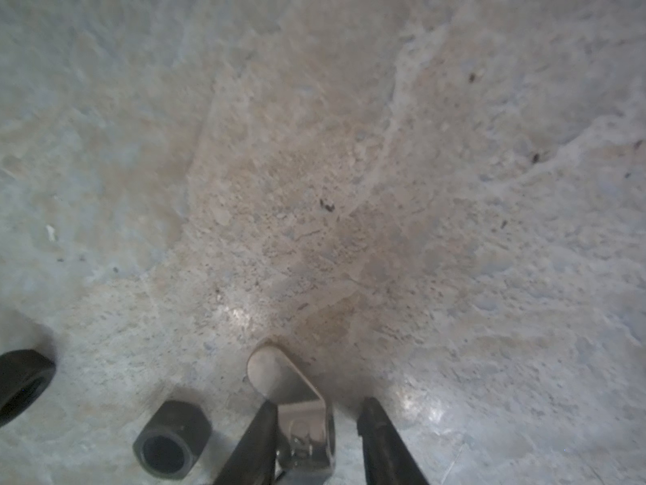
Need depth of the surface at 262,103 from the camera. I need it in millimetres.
~76 mm
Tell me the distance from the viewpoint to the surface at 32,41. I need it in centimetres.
~8 cm
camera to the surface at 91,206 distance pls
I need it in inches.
~3 in
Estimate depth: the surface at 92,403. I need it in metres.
~0.10 m
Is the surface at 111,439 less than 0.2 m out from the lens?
yep
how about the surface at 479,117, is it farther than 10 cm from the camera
nope
